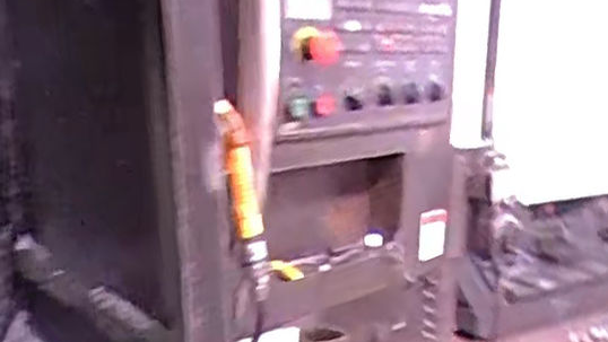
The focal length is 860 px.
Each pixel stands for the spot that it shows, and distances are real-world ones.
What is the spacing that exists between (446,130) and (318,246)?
27.2 cm

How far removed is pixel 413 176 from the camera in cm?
131.7

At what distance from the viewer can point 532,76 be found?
5.009ft

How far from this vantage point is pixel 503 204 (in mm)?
1434

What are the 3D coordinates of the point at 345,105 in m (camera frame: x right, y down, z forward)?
(0.056, -0.088, 1.155)

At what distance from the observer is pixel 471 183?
1.384 m

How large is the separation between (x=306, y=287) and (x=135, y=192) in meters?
0.545

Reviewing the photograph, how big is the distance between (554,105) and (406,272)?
537mm

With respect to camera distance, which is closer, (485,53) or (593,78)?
(485,53)

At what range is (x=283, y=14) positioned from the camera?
3.276 feet

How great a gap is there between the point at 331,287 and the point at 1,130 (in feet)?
1.998

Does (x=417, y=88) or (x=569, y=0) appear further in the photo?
(x=569, y=0)

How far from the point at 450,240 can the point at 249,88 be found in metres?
0.536

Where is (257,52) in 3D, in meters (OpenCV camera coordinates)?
(-0.055, -0.140, 1.014)

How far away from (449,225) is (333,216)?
0.245 metres

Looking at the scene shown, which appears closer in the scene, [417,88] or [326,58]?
[326,58]

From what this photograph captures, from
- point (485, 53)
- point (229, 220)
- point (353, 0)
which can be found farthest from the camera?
point (485, 53)

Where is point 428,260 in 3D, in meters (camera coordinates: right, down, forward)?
(0.204, 0.146, 1.389)

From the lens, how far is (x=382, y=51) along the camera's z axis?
3.869 ft

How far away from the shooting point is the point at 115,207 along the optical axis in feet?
5.384

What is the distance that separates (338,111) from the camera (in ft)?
3.785

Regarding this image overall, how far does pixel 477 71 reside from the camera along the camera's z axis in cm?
134.0

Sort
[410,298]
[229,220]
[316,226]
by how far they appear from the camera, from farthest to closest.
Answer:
[410,298] → [316,226] → [229,220]
